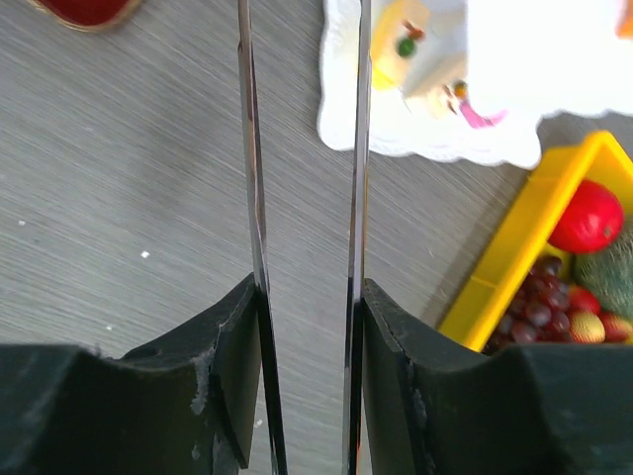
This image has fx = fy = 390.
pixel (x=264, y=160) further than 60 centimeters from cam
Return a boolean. false
